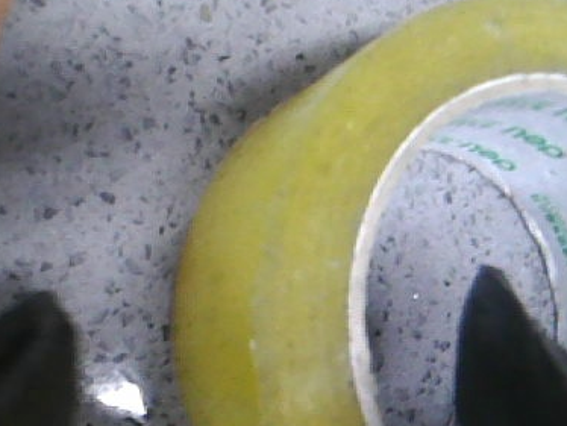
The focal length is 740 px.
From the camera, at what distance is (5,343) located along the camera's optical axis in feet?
0.30

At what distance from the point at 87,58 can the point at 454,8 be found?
0.07 metres

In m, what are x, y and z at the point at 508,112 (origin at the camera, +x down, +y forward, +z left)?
(-0.019, 0.138, -0.042)

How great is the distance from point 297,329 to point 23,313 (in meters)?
0.04

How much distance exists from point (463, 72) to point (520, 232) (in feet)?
0.24

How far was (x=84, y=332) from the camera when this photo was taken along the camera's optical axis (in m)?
0.14

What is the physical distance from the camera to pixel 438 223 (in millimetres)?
172

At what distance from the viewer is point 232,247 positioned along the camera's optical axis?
0.386 feet

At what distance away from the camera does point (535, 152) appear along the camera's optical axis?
0.16 m

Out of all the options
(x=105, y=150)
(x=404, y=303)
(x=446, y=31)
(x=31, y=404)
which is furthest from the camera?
(x=404, y=303)

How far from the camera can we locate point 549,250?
176mm

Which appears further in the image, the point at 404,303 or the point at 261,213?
the point at 404,303

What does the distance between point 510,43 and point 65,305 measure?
0.09 m

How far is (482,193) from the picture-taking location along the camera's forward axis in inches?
6.99

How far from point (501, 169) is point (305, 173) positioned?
0.08m

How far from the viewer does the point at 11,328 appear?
9.3 cm

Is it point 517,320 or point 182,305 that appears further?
point 182,305

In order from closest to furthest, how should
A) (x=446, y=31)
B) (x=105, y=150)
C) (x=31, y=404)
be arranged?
(x=31, y=404), (x=446, y=31), (x=105, y=150)

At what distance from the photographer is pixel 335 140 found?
10.9 centimetres

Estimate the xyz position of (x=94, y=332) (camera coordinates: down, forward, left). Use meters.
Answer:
(0.022, 0.140, 0.035)

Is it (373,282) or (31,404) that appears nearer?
(31,404)

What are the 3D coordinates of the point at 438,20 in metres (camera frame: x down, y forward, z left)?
(-0.031, 0.120, -0.025)

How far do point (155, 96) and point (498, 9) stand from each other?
6.8cm
